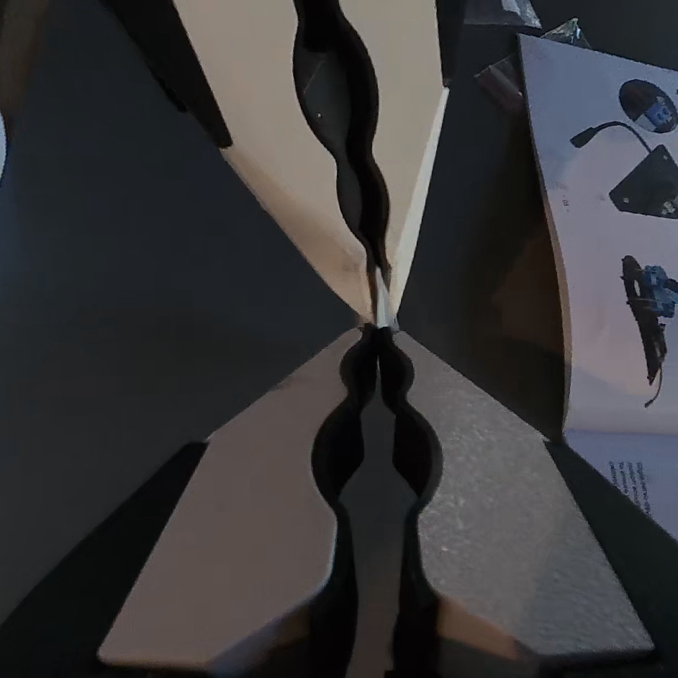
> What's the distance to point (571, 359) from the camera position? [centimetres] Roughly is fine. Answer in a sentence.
Seen from the camera, point (571, 359) lies at a depth of 22 cm.
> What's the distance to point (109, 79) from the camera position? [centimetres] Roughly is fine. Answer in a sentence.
Seen from the camera, point (109, 79) lies at a depth of 25 cm.
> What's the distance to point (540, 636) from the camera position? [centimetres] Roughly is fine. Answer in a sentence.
Seen from the camera, point (540, 636) lies at a depth of 6 cm.
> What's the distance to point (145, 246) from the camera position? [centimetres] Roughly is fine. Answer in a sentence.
Seen from the camera, point (145, 246) lies at a depth of 22 cm.
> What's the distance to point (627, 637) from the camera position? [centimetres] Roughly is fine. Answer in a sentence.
Seen from the camera, point (627, 637) lies at a depth of 6 cm.
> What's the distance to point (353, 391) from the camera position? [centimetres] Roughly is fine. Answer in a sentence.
Seen from the camera, point (353, 391) lies at a depth of 11 cm.
